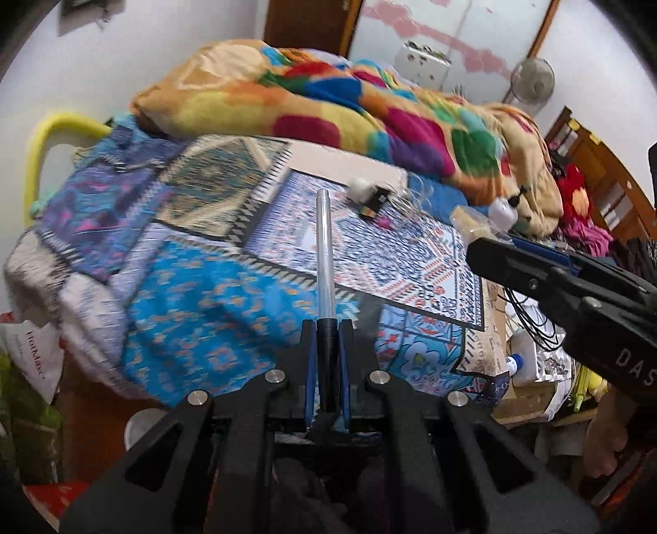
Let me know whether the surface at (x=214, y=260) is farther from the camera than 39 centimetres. no
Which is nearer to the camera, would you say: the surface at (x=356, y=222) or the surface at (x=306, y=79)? surface at (x=356, y=222)
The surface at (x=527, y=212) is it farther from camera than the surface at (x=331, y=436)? yes
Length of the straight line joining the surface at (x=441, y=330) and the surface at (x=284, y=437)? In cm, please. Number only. 25.4
